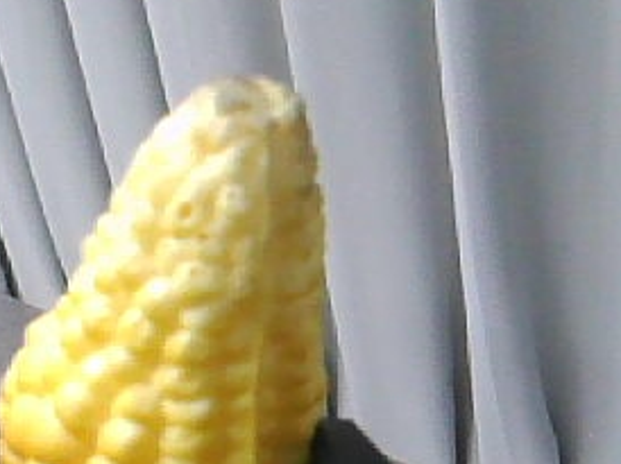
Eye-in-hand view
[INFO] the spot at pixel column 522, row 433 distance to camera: 81.5 cm
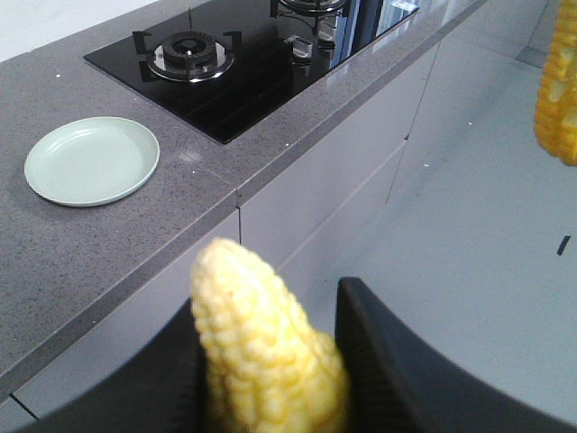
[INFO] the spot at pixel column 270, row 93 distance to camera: 87.2 cm
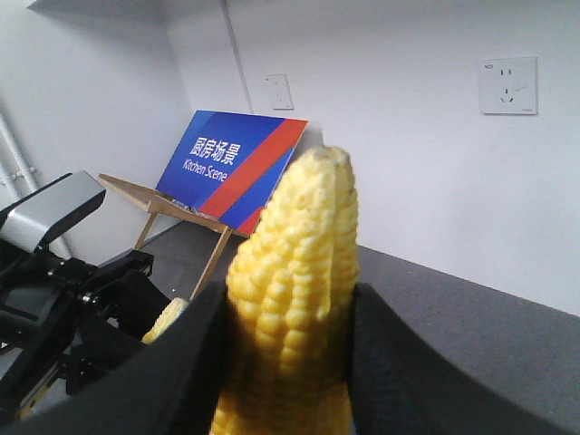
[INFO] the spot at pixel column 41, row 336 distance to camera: 26.6 cm
